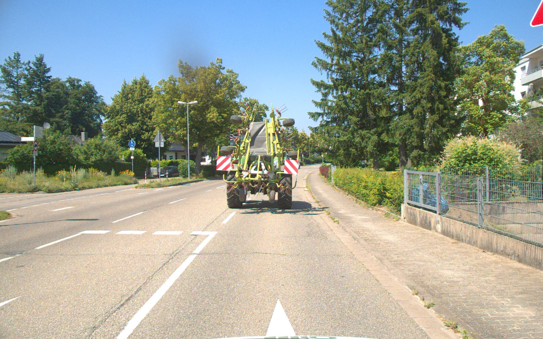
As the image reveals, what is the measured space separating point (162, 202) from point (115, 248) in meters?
10.3

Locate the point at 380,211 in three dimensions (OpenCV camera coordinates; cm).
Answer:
(332, 134, 1445)

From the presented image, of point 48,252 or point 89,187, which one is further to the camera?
point 89,187

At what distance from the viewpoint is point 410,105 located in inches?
1381

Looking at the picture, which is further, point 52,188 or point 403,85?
point 403,85

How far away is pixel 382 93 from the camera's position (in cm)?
3607

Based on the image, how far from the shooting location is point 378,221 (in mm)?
12266

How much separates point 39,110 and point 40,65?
7725mm

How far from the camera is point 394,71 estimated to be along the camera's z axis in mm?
35918

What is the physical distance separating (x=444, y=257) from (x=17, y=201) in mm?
18544

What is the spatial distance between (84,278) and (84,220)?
23.2ft

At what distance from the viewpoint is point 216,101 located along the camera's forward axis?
4244cm

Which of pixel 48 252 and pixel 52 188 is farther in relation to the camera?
pixel 52 188

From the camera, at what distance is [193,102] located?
131ft

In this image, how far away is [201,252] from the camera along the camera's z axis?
8024 millimetres

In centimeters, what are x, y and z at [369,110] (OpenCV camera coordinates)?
(793, -456, 3861)

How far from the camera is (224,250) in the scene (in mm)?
8448

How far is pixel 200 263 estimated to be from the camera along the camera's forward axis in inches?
282

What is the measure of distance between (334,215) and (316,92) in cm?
2622

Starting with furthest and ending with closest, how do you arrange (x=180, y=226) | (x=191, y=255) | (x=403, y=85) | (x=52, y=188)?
(x=403, y=85), (x=52, y=188), (x=180, y=226), (x=191, y=255)

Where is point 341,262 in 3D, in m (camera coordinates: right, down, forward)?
(1.06, 1.49, 7.43)

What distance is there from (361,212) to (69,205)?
10781 millimetres

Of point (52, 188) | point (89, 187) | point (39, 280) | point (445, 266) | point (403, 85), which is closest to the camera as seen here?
point (39, 280)
